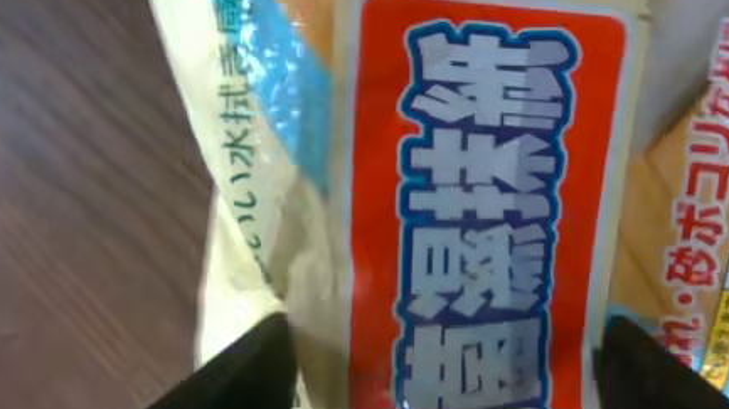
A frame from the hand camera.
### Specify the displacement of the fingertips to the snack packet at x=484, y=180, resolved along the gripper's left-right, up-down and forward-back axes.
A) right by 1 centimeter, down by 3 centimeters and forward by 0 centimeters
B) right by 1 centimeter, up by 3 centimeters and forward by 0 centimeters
B)

